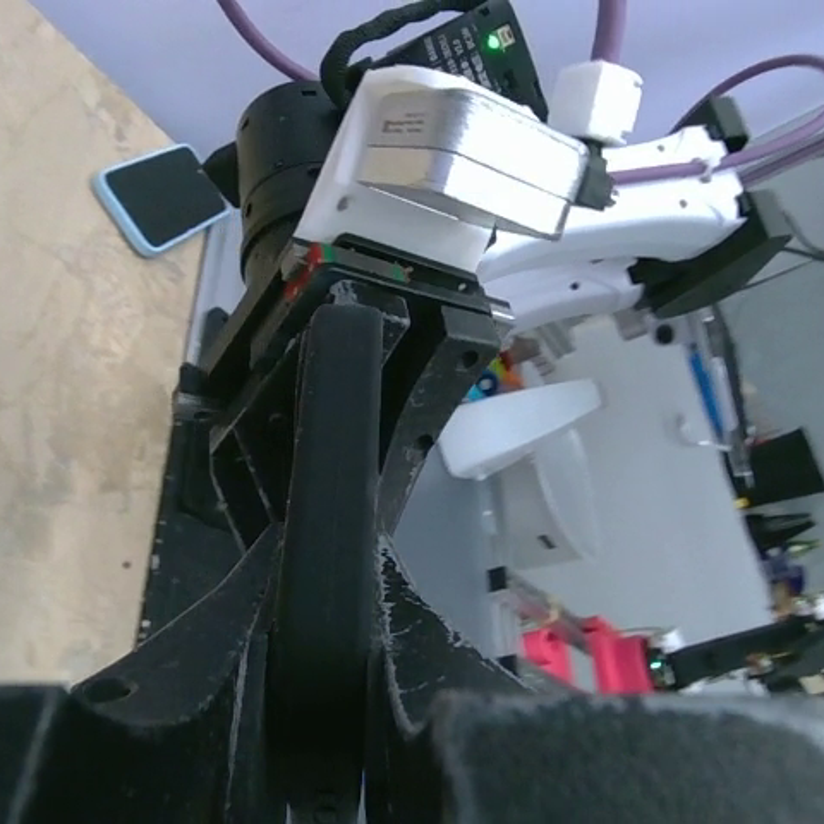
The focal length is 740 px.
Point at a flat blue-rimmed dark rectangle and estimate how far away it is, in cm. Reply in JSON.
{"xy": [162, 193], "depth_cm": 63.2}
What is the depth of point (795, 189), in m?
2.55
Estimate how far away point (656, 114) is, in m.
0.71
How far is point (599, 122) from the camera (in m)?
0.18
